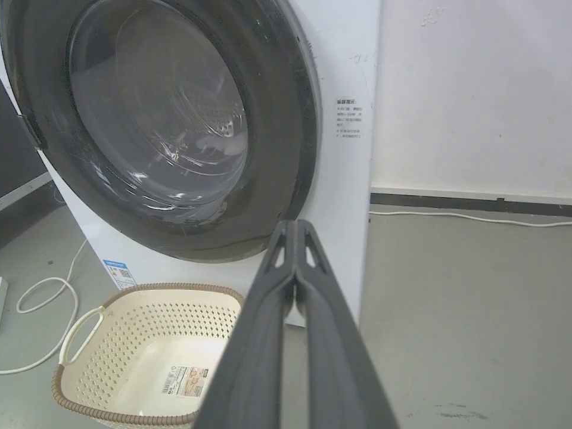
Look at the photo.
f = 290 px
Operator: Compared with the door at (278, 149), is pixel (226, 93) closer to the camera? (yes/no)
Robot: No
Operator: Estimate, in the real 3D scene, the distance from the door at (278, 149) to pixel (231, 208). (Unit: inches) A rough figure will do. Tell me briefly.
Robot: The direct distance between the door at (278, 149) and pixel (231, 208) works out to 5 in.
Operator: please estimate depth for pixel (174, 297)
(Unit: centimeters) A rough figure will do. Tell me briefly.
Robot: From where the picture was taken, pixel (174, 297) is about 60 cm away.
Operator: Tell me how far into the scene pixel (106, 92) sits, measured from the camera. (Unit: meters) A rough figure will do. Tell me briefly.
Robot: The camera sees pixel (106, 92) at a depth of 0.45 m.
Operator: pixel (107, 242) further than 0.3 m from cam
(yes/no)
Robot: Yes
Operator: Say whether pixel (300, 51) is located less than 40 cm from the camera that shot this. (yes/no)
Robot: Yes
